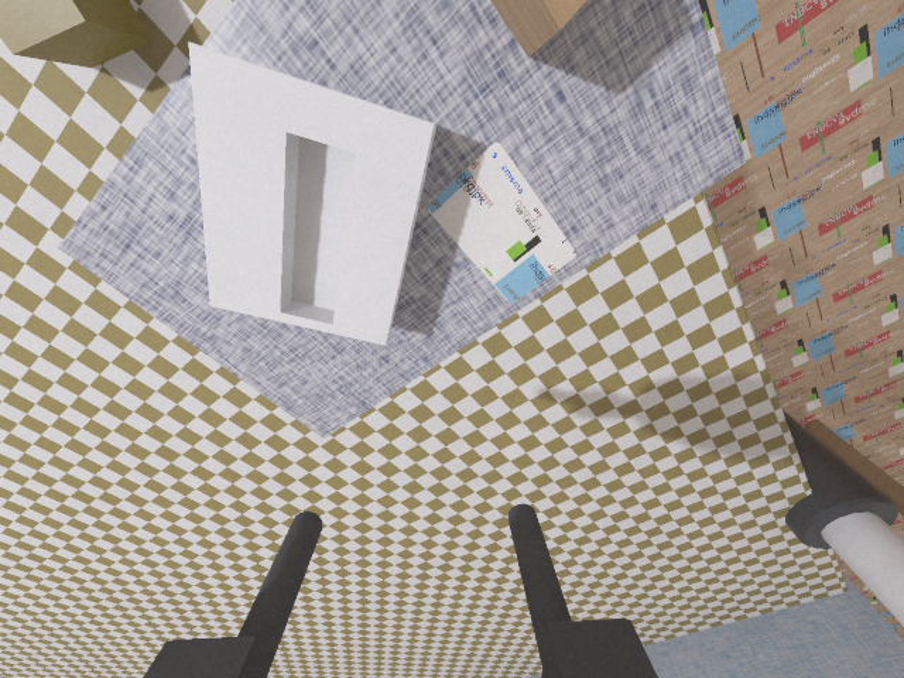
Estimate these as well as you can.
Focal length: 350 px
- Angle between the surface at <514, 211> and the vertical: 90°
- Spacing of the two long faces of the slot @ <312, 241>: 31 mm
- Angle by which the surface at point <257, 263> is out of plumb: 90°
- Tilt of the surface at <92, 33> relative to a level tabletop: 90°
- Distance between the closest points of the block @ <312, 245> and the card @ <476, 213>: 6 mm
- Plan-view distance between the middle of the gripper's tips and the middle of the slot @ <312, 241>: 92 mm
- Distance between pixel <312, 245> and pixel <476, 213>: 99 mm
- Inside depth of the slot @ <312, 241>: 17 mm
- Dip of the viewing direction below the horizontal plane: 59°
